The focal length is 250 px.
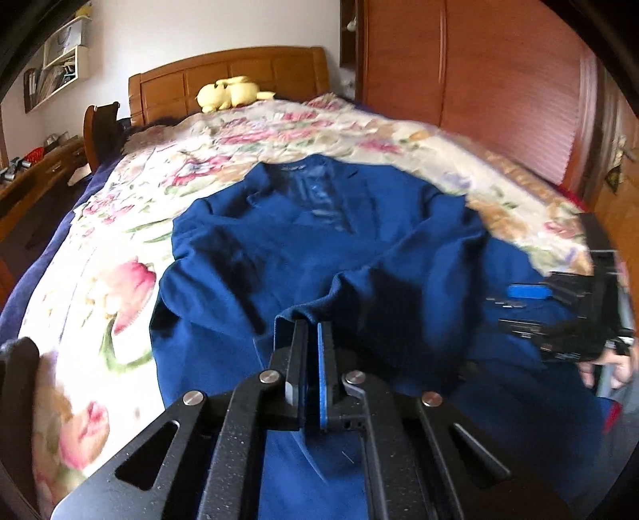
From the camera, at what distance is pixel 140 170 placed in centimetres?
62.6

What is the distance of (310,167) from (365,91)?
1246 mm

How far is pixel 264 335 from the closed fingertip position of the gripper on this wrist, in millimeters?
73

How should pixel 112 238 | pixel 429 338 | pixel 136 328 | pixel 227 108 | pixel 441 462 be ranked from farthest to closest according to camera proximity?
pixel 227 108, pixel 112 238, pixel 136 328, pixel 429 338, pixel 441 462

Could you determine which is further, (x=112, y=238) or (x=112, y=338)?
(x=112, y=238)

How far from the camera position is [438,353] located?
16.6 centimetres

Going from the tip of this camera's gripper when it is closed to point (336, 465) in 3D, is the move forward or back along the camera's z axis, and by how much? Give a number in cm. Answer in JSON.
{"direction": "back", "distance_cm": 2.4}

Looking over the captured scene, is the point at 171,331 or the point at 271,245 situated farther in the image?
the point at 271,245

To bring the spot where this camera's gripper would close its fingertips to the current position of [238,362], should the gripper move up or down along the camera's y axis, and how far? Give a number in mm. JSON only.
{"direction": "down", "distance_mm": 38}

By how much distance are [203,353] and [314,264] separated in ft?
0.448

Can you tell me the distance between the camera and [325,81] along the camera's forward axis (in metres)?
1.391

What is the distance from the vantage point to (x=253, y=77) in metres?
1.220

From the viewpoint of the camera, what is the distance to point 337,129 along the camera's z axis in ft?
2.590

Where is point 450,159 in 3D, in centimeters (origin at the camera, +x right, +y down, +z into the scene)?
(37.7, -30.4, 56.1)

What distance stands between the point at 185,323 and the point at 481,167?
0.721 meters

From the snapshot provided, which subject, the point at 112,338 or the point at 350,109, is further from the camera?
the point at 350,109

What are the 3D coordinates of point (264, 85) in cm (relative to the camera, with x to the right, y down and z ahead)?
(-32.3, -119.9, 127.4)

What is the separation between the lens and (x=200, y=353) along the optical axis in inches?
7.04

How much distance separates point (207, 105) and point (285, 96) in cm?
55.6

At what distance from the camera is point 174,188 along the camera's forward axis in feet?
1.502

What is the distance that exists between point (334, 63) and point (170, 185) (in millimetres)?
1702

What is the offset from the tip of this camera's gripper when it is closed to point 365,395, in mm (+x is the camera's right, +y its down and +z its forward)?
(16, 3, -65)

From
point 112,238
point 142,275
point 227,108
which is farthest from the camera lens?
point 227,108

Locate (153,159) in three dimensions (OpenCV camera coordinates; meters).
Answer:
(-0.580, -0.393, 0.691)

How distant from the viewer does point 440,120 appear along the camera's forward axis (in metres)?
0.857

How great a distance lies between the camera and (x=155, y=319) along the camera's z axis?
198 millimetres

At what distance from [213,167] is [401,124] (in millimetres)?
631
